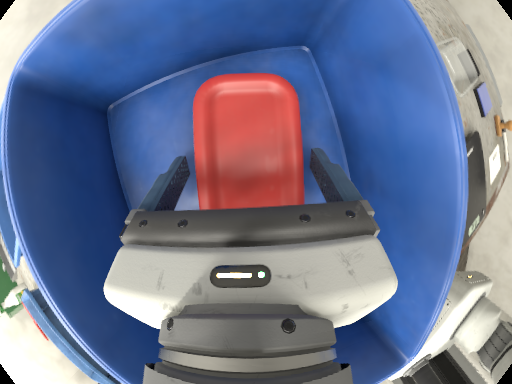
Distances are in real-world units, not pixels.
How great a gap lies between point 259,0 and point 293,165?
14.9cm

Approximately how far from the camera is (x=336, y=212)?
74mm

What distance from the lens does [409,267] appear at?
0.12m

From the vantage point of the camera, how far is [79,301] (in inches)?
2.94

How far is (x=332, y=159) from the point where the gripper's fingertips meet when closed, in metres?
0.10

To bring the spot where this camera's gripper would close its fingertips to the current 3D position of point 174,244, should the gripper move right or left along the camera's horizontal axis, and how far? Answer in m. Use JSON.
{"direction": "left", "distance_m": 0.025}

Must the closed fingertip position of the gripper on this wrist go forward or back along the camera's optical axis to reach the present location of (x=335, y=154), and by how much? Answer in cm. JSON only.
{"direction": "forward", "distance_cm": 3.1}

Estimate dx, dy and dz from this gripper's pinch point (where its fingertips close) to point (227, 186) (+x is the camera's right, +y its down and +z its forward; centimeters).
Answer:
(-1.9, 2.3, 0.3)

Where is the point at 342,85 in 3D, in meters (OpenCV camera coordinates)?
(0.086, -0.106, 0.150)

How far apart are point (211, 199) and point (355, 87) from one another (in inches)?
6.61

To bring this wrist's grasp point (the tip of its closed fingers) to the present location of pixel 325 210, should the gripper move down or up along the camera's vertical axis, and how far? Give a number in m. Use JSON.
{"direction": "down", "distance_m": 0.036}

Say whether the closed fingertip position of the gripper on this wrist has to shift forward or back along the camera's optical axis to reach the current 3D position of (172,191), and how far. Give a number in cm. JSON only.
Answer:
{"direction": "back", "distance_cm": 3.5}

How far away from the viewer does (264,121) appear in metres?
0.16

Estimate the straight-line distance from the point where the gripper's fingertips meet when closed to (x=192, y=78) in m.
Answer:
0.11

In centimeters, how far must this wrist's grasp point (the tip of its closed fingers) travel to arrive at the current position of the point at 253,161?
0.5

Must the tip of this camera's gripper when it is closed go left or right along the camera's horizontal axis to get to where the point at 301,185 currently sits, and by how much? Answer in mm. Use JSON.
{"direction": "right", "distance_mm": 48}

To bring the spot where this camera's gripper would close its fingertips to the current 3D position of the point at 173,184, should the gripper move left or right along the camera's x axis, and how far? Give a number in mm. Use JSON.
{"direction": "left", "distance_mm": 55}

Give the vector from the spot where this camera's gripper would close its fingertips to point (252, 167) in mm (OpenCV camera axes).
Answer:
(4, 6, 2)

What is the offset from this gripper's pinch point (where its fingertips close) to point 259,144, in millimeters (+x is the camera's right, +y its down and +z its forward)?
(10, -14, 0)

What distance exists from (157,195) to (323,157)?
0.12 metres
